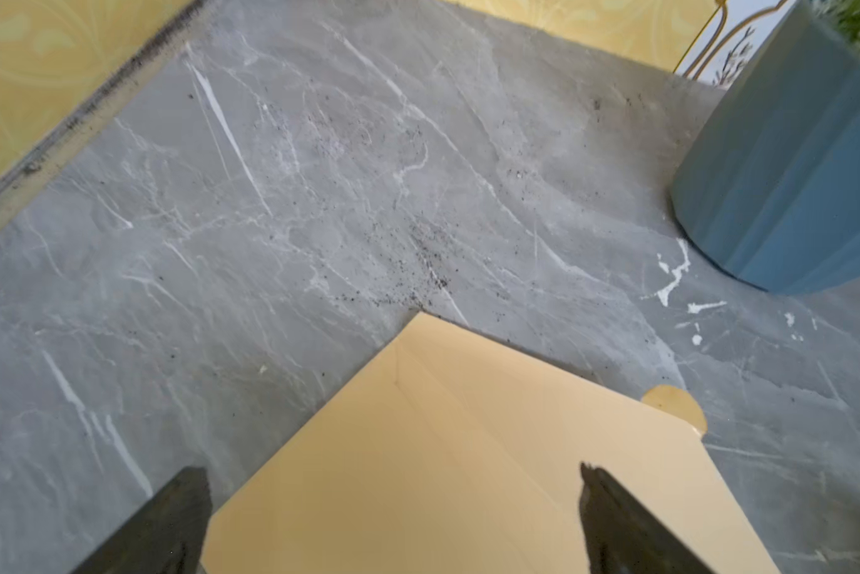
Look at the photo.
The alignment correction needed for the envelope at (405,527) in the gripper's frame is 0.3 in to the right and 2.8 in down.
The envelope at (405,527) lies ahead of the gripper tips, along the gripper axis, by 1.5 in.
